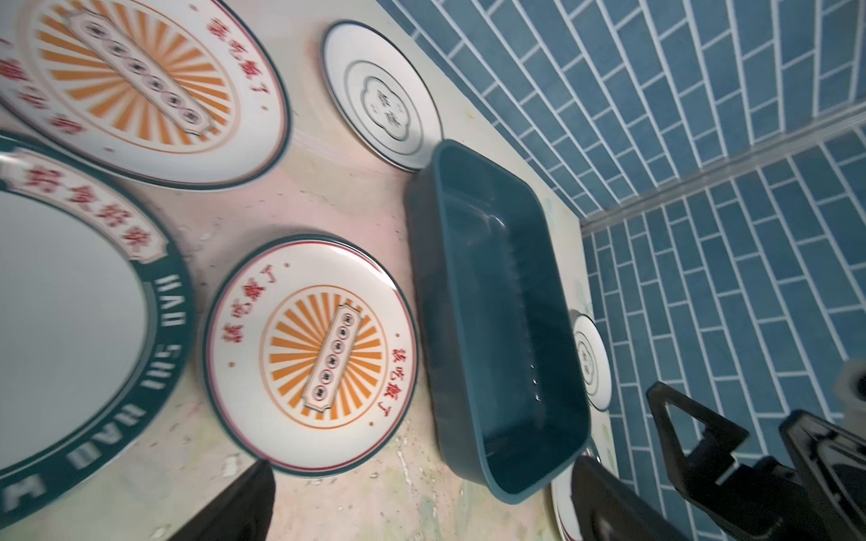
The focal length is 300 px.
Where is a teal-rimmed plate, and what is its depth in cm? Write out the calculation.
Position in the image: (311, 342)
Opposite edges: (215, 299), (407, 409)
Size in the image = √((407 - 215)² + (409 - 299)²) = 221 px
Real size ≈ 18.0 cm
Distance = focal length × real size / size in the image = 300 × 18.0 / 221 = 24.4 cm
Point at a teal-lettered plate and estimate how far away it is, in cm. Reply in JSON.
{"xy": [97, 314], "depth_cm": 17.7}
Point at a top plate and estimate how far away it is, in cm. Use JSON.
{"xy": [145, 85], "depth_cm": 22.0}
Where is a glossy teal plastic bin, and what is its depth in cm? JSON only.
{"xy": [503, 367], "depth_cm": 42.3}
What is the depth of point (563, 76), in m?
0.54
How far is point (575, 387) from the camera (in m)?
0.42
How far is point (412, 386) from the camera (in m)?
0.30
